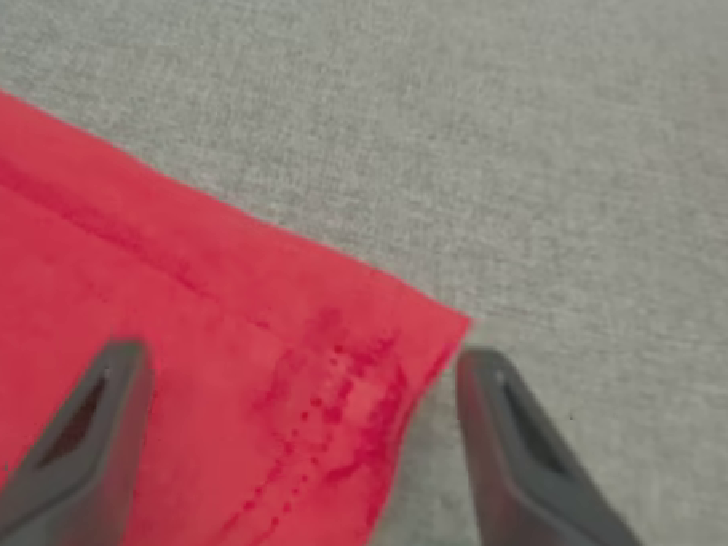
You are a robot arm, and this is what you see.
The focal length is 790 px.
Compute the depth of the spot at pixel [10, 162] in camera coordinates. Use cm. A rough figure will do.
13 centimetres, roughly.
Which of the spot at pixel [510, 5] and the spot at pixel [190, 171] is the camera farther from?
My answer is the spot at pixel [510, 5].
From this vantage point, how far off is the spot at pixel [296, 56]? Use cm. A rough figure will do.
Close to 17 centimetres.
